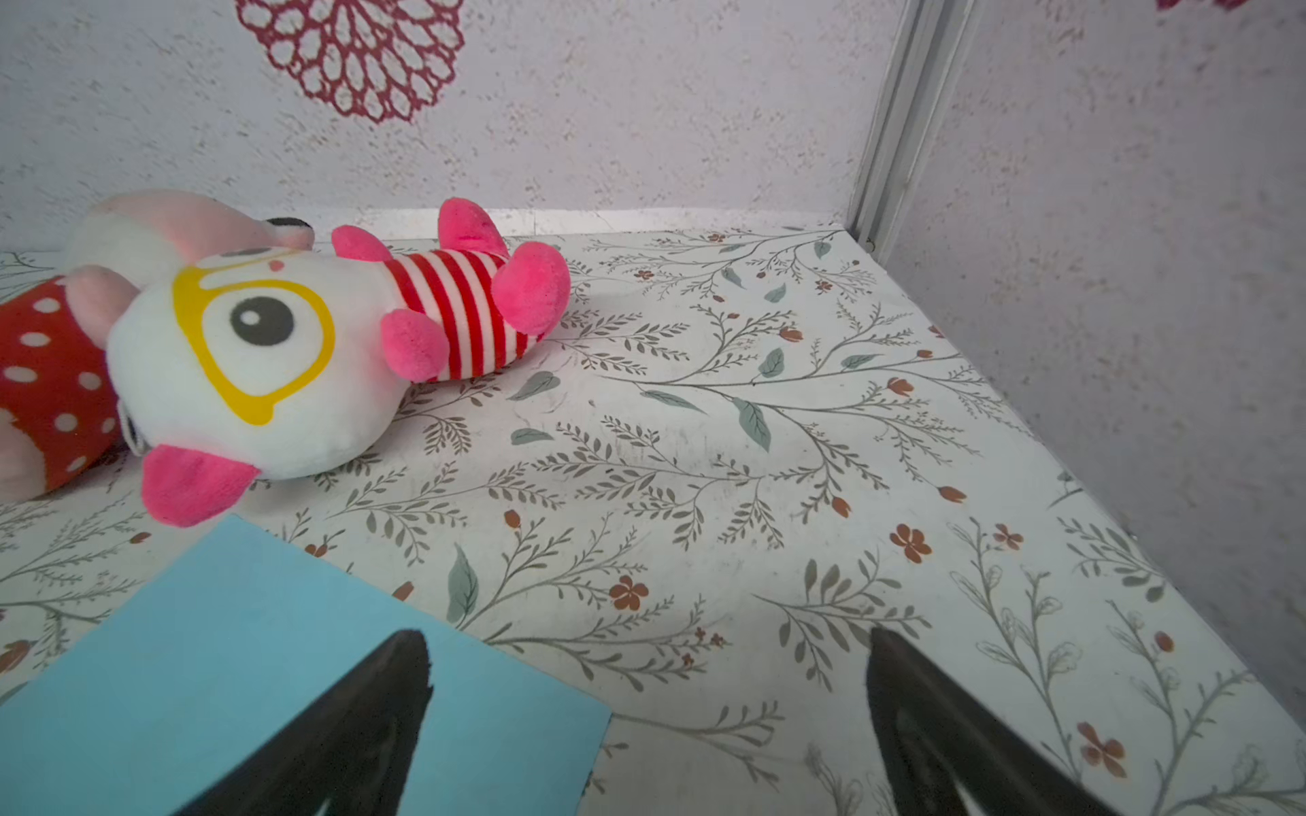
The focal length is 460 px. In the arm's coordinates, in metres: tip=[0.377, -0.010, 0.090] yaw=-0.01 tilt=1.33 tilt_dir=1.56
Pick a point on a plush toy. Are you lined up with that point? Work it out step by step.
Plush toy: at (269, 355)
Where the gripper would land if it went straight down: (648, 766)
Offset right in the image ≈ -0.150 m
Offset up in the image ≈ 0.111 m
Image right, in the arm's axes = (cos(yaw), sin(yaw)) = (cos(-0.01), sin(-0.01)) = (1.000, -0.010)
Image up, in the arm's axes = (-sin(yaw), cos(yaw)) = (0.010, 1.000)
Move = offset right * image right + offset up * image up = -0.150 * (1.000, -0.010) + 0.111 * (0.010, 1.000) = (-0.149, 0.113) m
Target = tip + move = (0.377, -0.010) + (-0.149, 0.113) = (0.228, 0.103) m
Distance to move = sqrt((-0.149)^2 + 0.113^2) = 0.187 m
Lined up (within 0.02 m)? 0.187 >= 0.02, so no
